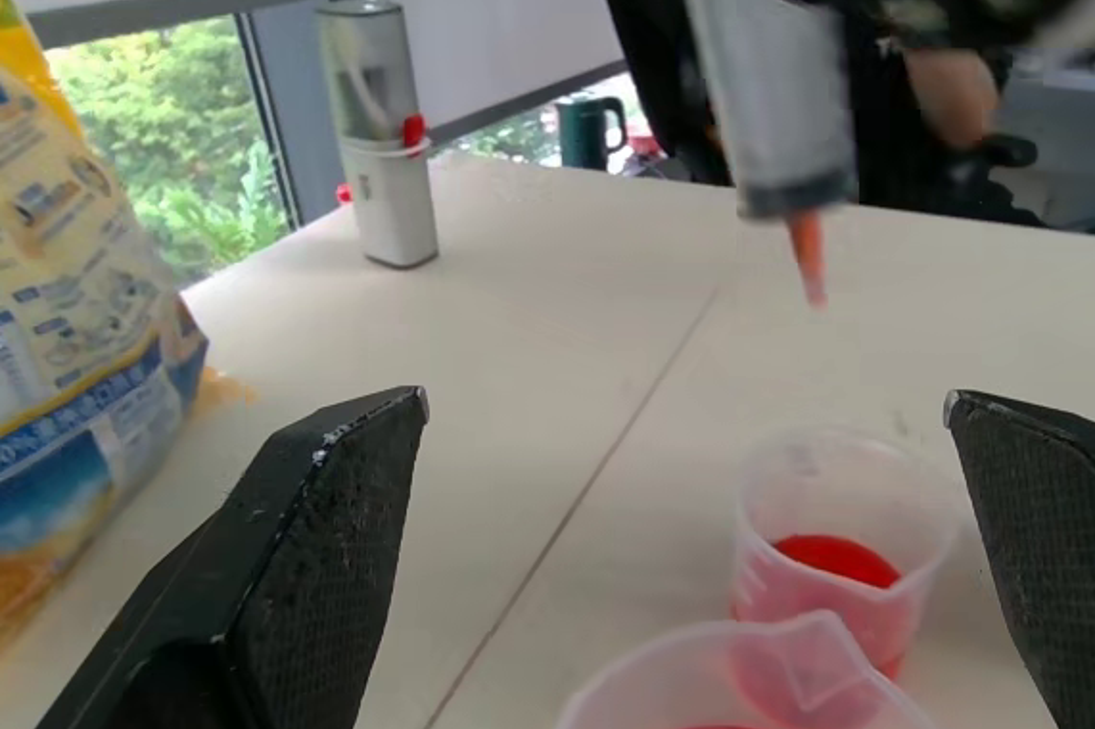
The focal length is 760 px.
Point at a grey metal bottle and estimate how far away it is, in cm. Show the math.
Position in the image: (378, 129)
Edges: (339, 141), (423, 125)
Span in the image = sqrt((423 - 339)**2 + (141 - 125)**2) = 86 px
Actual span ~ 6.1 cm
Depth = focal length * actual span / span in the image = 760 * 6.1 / 86 = 53.9 cm
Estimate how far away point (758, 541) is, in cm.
26.9
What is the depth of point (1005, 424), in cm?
9.1
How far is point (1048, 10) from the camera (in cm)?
19.2
